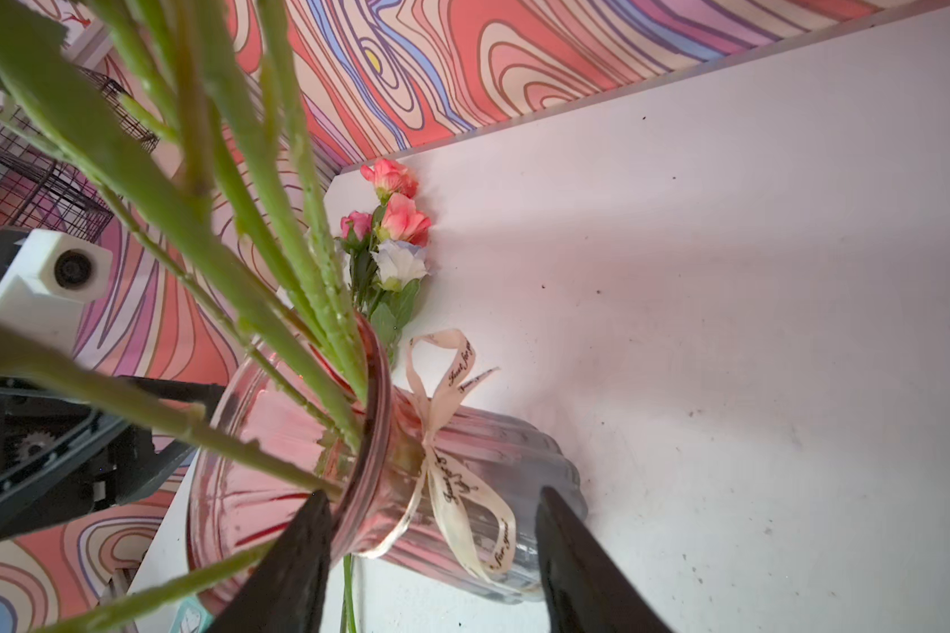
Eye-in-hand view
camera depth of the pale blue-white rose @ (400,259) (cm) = 42
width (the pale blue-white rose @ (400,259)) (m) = 0.06
